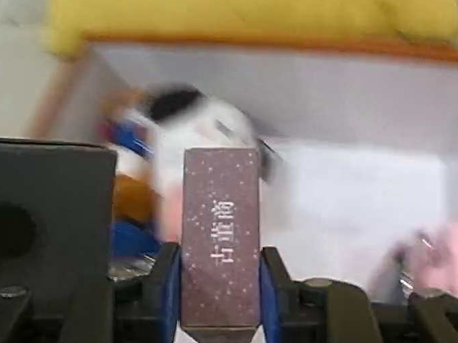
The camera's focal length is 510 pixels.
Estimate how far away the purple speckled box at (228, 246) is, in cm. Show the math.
Physical span ≈ 2.1 cm
Opposite edges: (181, 246), (259, 246)
Apparent span = 259 - 181 = 78 px
Distance from the camera = focal length · physical span / apparent span = 510 · 2.1 / 78 = 13.7 cm
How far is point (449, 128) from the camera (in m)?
0.351
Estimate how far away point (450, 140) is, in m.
0.361
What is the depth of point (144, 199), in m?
0.349
